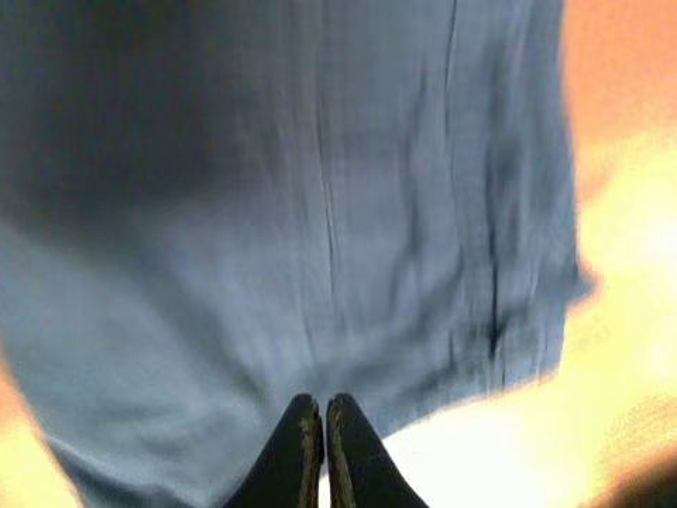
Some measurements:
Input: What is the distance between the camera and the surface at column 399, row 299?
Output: 8.7 inches.
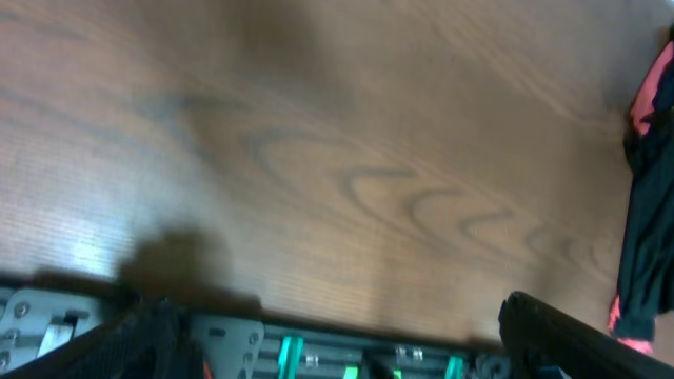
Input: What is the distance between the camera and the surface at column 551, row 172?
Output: 21.6 inches.
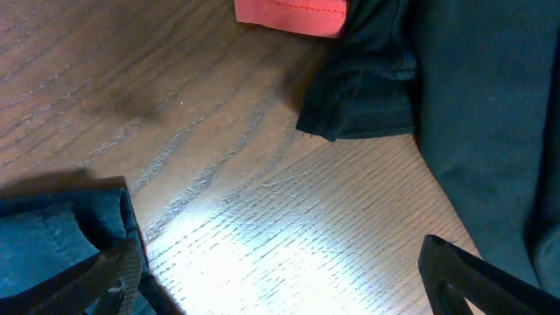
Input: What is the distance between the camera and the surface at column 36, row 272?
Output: 5.8 inches.
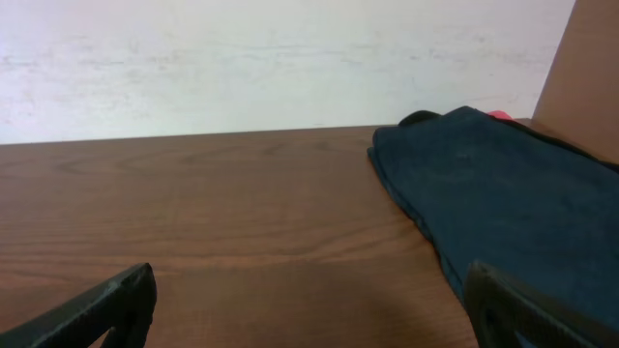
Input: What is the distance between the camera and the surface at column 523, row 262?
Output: 11.7 inches.
